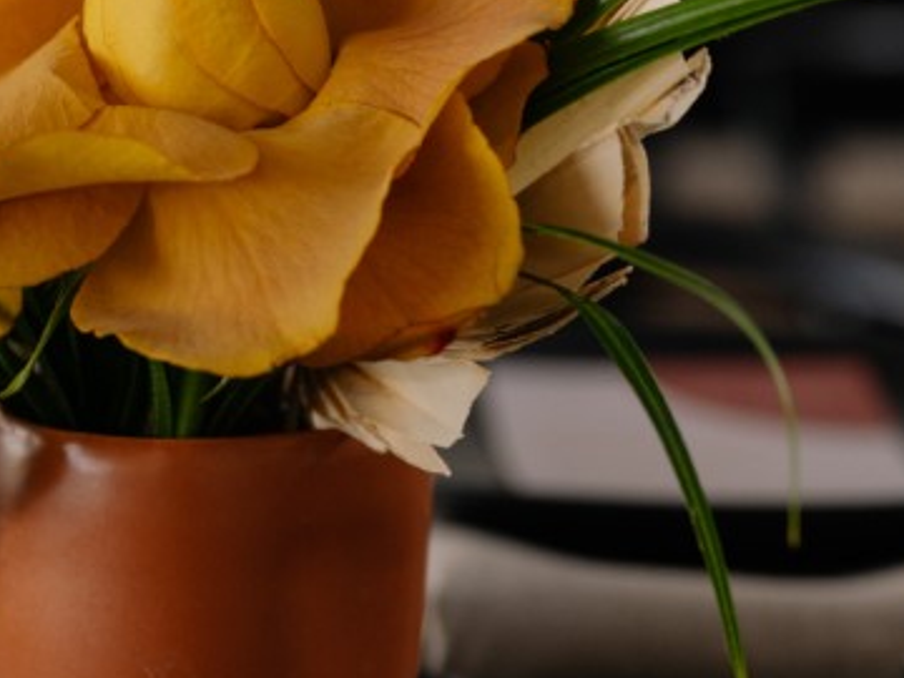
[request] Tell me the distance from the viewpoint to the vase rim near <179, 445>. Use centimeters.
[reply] Somewhere near 86.0 cm.
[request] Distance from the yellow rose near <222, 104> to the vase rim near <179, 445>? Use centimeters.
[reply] I get 8.4 cm.
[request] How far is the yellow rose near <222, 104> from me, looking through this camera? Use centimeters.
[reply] Depth: 81.1 cm.
